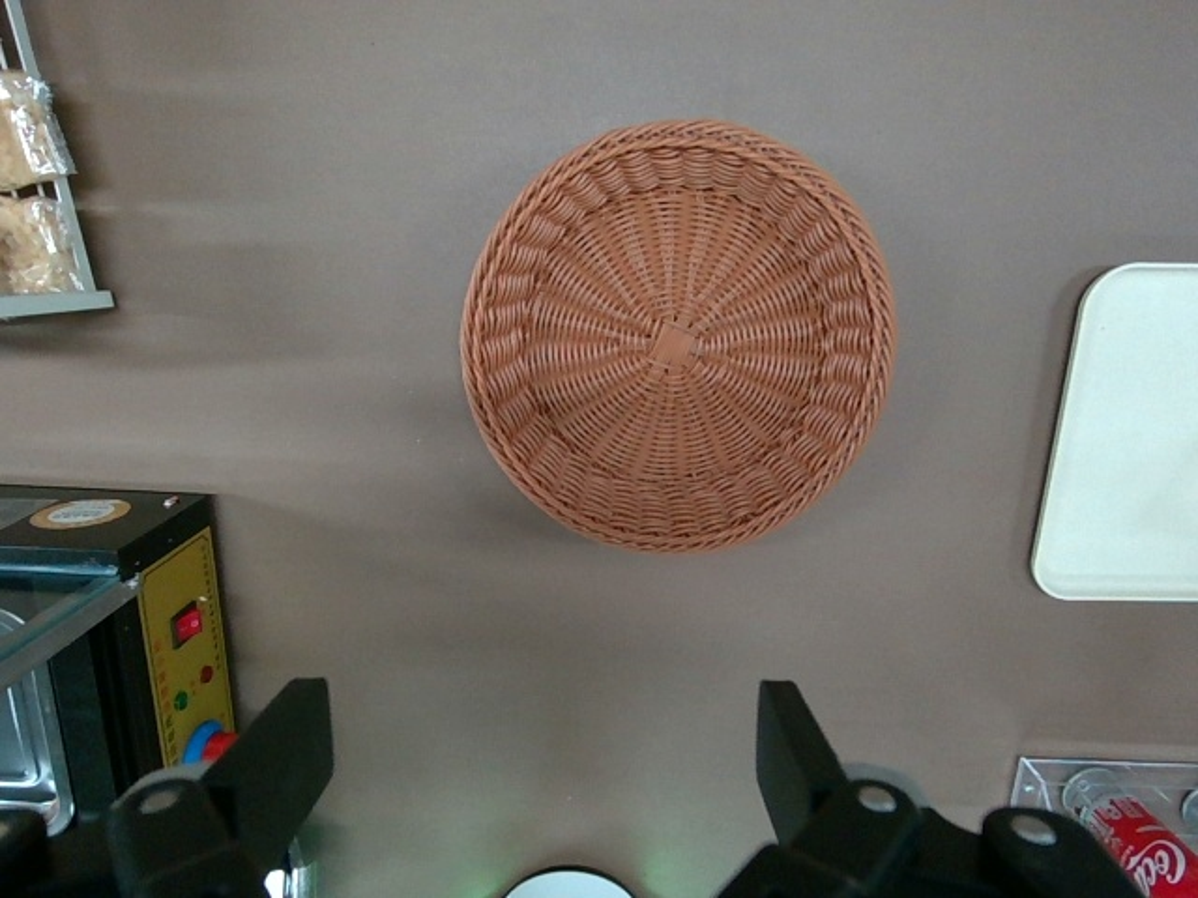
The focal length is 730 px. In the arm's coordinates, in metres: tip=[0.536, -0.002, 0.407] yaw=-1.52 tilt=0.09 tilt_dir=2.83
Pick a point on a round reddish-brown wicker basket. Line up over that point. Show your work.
Round reddish-brown wicker basket: pixel (680, 318)
Where the gripper would land: (601, 399)
Error right in the picture ~ 0.057 m
Error up in the picture ~ 0.058 m
Picture right, in the arm's axes = (cos(yaw), sin(yaw)) = (cos(-1.52), sin(-1.52)) = (0.051, -0.999)
Picture up, in the arm's axes = (-sin(yaw), cos(yaw)) = (0.999, 0.051)
Move = error right * picture right + error up * picture up = 0.057 * (0.051, -0.999) + 0.058 * (0.999, 0.051) = (0.061, -0.054) m
Goal = tip + move = (0.536, -0.002) + (0.061, -0.054) = (0.597, -0.056) m
Distance to move = sqrt(0.061**2 + (-0.054)**2) = 0.081 m
Lined up to begin with (within 0.02 m)? 0.081 >= 0.02, so no
